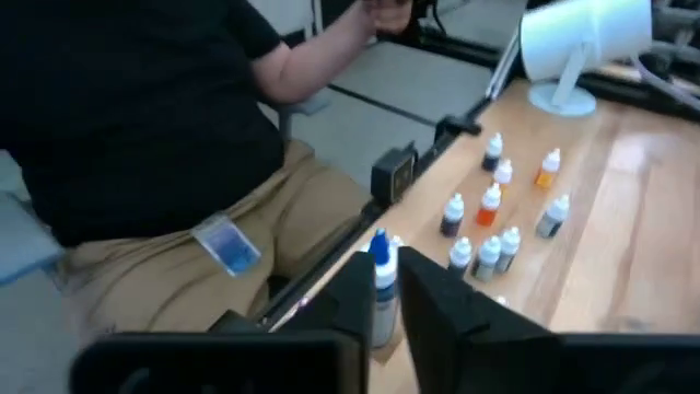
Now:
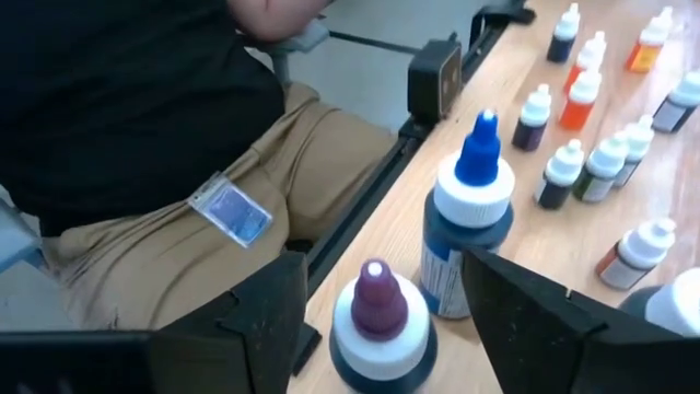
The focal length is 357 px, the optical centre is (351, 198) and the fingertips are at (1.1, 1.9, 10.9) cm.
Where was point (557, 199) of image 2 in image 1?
[456, 276]
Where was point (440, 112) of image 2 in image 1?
[391, 199]
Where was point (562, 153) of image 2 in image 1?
[459, 246]
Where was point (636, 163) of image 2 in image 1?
[510, 258]
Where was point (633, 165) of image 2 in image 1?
[509, 259]
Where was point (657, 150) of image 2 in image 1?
[536, 250]
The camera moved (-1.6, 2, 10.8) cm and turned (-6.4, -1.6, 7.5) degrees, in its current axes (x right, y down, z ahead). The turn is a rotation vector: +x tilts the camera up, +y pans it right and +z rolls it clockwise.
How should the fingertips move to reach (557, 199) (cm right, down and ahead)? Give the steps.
In image 1: (456, 276)
Lens distortion: small
With the camera's turn undone = (456, 276) rotated by (6.4, 1.6, -7.5) degrees = (472, 221)
Shift in x = 472 - 557 = -85 px
Pixels from centre = 472 - 351 = 121 px
Depth = (focal length * move right - pixels from centre * move ahead) / shift = (357 * (-1.6) - 121 * 10.8) / (-85) = (-571.2 - 1306.8) / (-85) = -1878 / (-85) = 22.1 cm
Right of the camera = (x - centre x) * depth / focal length = (557 - 351) * 22.1 / 357 = 12.8 cm
Down from the camera = (y - centre y) * depth / focal length = (199 - 198) * 22.1 / 357 = 0.1 cm
From the fingertips = (right, down, depth) - fingertips = (12.8, 0.1, 22.1) - (1.1, 1.9, 10.9) = (11.7, -1.8, 11.2) cm
Would closing now pinch that exact spot? no
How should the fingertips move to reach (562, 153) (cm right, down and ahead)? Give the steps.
In image 1: (459, 246)
Lens distortion: small
With the camera's turn undone = (459, 246) rotated by (6.4, 1.6, -7.5) degrees = (472, 191)
Shift in x = 472 - 562 = -90 px
Pixels from centre = 472 - 351 = 121 px
Depth = (focal length * move right - pixels from centre * move ahead) / shift = (357 * (-1.6) - 121 * 10.8) / (-90) = (-571.2 - 1306.8) / (-90) = -1878 / (-90) = 20.9 cm
Right of the camera ~ 12.5 cm
Down from the camera ~ -2.7 cm
From the fingertips = (right, down, depth) - fingertips = (12.5, -2.7, 20.9) - (1.1, 1.9, 10.9) = (11.4, -4.6, 10.0) cm
Would closing now pinch that exact spot? no
